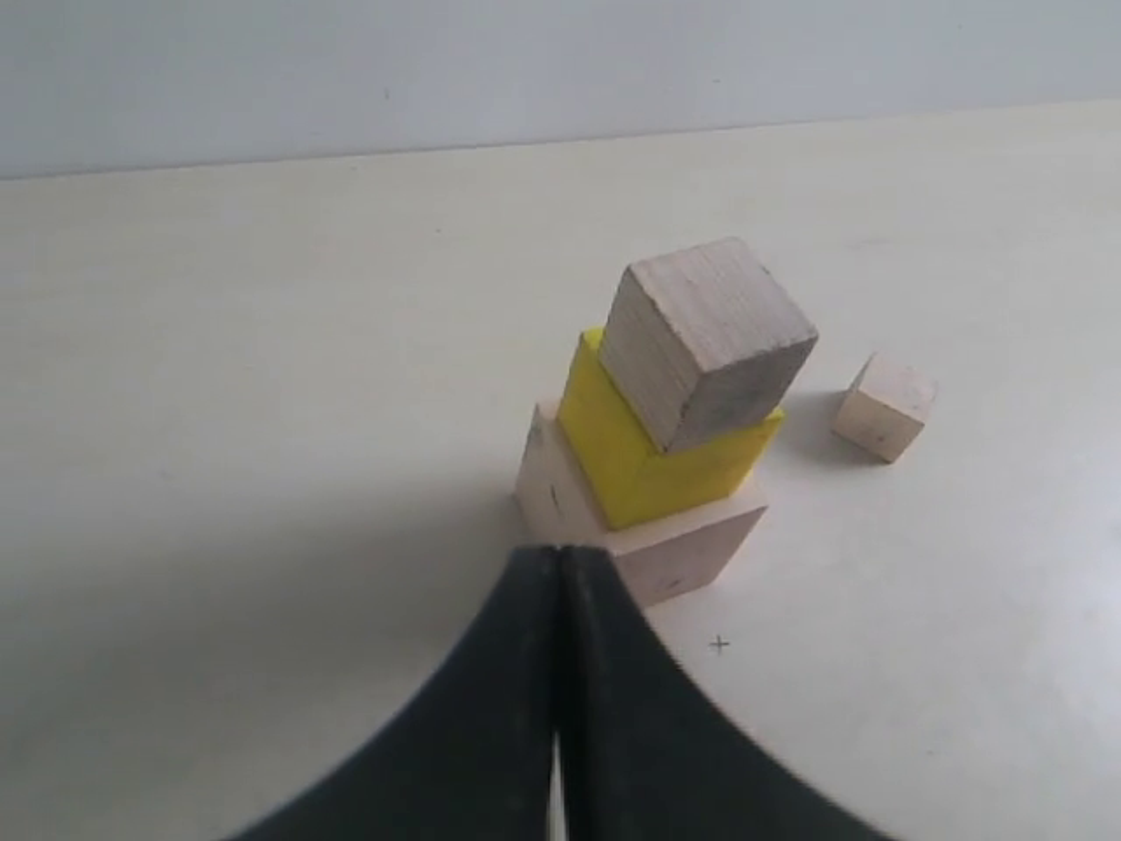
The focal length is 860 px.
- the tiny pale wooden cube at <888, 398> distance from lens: 48.0 cm
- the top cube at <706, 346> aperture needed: 6.5 cm
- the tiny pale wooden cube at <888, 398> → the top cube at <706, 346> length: 24.6 cm
